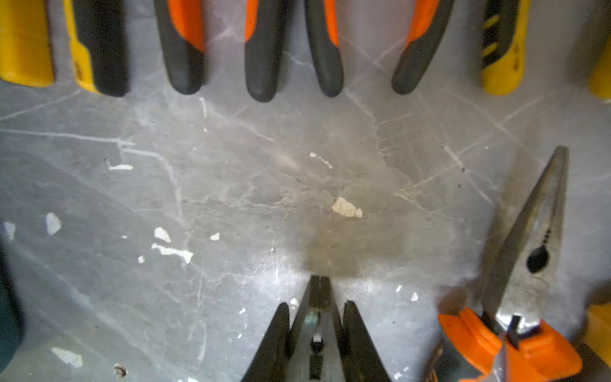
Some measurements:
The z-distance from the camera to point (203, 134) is 10.7 cm.
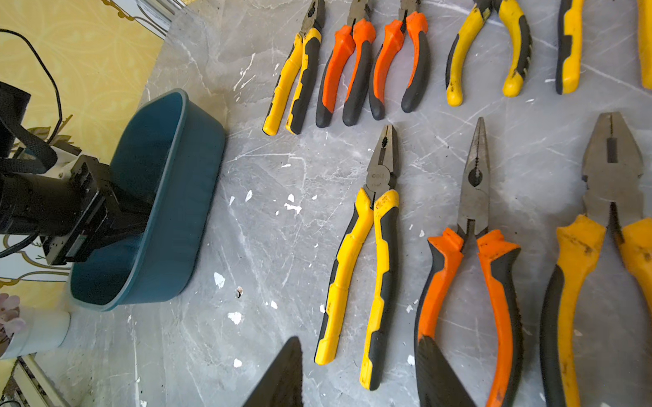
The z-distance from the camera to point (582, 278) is 12.8 cm.
